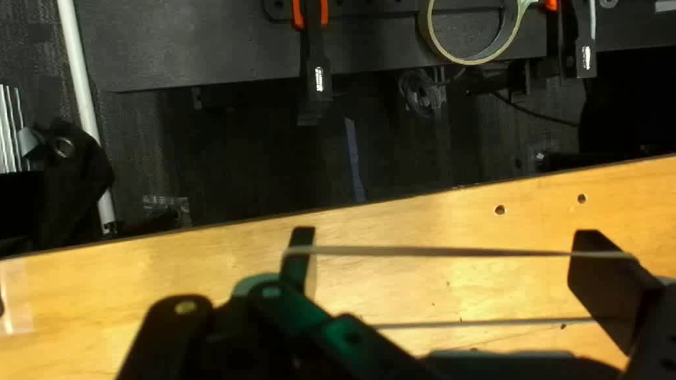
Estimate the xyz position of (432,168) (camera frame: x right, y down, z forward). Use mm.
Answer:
(275, -63, 1382)

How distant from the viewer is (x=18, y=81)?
126.0 centimetres

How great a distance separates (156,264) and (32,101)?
1.12m

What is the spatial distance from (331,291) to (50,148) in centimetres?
111.1

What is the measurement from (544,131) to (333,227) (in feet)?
3.89

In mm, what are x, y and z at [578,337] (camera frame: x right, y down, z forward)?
(232, 142, 458)

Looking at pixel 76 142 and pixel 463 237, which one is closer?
pixel 463 237

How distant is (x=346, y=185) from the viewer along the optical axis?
136.1 centimetres

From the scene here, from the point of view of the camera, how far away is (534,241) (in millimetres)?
442

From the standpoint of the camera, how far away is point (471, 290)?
1.441 ft

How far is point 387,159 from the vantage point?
4.475 ft

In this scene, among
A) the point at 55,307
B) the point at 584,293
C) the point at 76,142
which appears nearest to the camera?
the point at 584,293

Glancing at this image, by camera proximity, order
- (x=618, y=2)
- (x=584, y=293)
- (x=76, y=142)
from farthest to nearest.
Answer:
(x=76, y=142) → (x=618, y=2) → (x=584, y=293)

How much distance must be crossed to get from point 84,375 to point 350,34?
0.39 metres

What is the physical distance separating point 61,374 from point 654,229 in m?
0.55

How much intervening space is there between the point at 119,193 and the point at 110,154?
4.21 inches

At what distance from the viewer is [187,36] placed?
0.47 metres

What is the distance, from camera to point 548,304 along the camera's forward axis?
44.9cm

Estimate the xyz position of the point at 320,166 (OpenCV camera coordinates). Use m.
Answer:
(-0.050, -0.066, 1.347)

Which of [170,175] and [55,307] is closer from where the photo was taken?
[55,307]

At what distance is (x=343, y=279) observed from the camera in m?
0.42

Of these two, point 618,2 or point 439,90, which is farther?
point 439,90

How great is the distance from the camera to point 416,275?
432 mm
